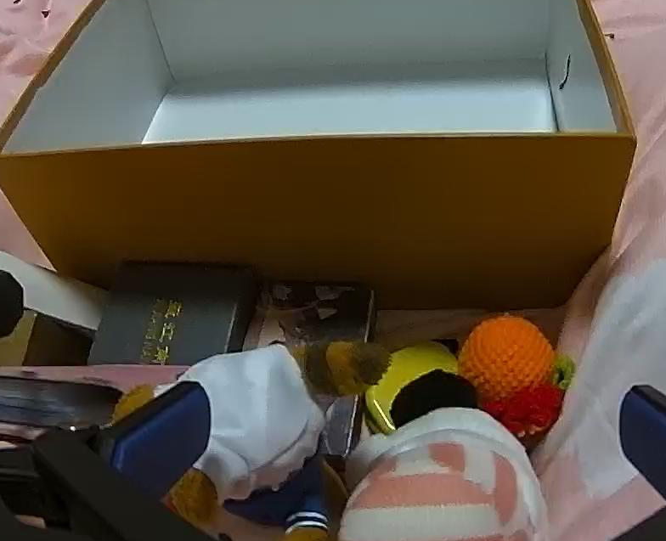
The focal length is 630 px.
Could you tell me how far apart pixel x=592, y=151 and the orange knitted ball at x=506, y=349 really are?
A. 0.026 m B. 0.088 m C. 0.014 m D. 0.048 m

B

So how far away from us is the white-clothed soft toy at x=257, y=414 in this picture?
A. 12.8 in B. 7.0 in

B

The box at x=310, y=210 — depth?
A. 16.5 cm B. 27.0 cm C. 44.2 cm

B

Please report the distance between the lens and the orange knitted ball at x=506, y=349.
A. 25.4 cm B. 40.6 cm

A

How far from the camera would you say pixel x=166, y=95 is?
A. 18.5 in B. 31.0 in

A

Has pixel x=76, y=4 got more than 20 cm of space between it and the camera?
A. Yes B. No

A

